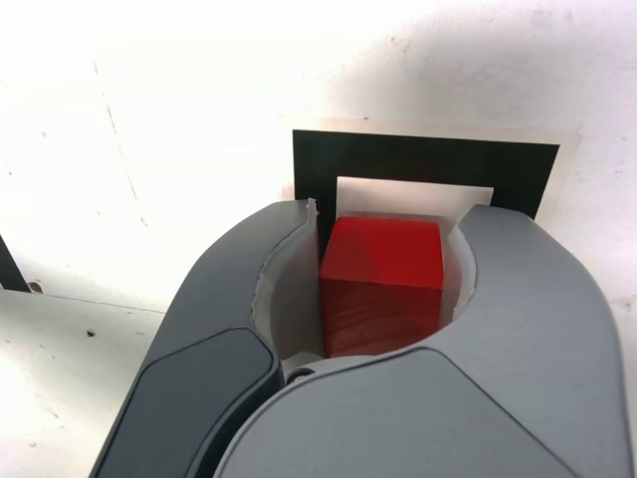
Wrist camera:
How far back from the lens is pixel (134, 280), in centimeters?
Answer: approx. 21.4 cm
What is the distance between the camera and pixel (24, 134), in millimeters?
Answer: approx. 176 mm
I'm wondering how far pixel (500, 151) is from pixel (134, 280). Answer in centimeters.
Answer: approx. 19.0 cm
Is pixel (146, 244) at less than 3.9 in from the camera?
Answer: no
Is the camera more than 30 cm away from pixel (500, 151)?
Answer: no
